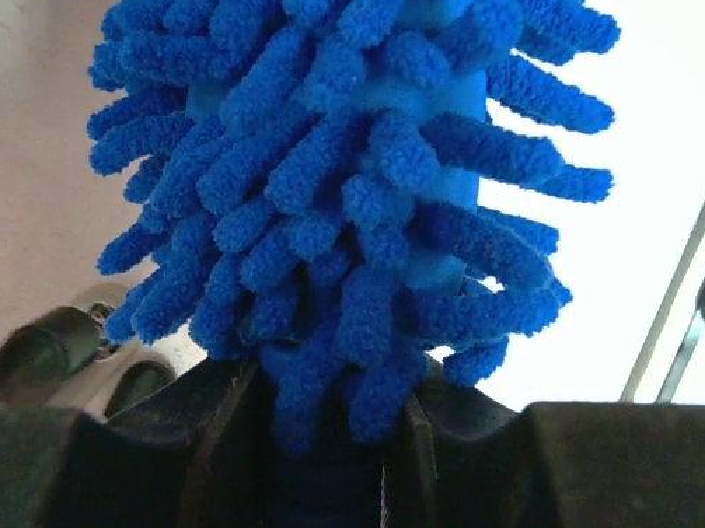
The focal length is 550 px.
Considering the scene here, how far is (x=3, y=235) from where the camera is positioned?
0.25 m

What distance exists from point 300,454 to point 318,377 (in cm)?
1.4

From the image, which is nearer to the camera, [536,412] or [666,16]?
[536,412]

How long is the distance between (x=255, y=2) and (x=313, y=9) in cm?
1.2

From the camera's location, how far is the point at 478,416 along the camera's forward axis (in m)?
0.08

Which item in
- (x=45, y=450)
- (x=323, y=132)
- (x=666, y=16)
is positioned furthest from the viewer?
(x=666, y=16)

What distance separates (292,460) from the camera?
9.6 centimetres

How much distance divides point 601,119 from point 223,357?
0.252 ft

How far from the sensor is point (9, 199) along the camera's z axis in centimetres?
24.9

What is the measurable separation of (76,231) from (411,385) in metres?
0.21

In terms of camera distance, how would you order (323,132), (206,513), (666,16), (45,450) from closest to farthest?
1. (45,450)
2. (206,513)
3. (323,132)
4. (666,16)

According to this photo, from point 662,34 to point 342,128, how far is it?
233mm

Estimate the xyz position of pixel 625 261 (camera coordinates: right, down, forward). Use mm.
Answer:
(127, -1, 260)

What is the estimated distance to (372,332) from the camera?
0.276 ft

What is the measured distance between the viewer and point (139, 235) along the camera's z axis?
10.8 cm

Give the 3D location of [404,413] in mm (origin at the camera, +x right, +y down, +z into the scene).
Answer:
(8, 23, 86)

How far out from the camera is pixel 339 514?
3.87 inches

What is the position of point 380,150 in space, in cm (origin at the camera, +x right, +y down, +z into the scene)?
(0.4, -1.6, 7.9)

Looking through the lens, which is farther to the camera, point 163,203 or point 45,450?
point 163,203

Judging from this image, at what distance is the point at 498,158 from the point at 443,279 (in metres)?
0.02

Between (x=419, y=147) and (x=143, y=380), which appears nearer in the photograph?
(x=419, y=147)

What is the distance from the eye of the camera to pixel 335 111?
0.08 metres

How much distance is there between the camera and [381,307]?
0.09m
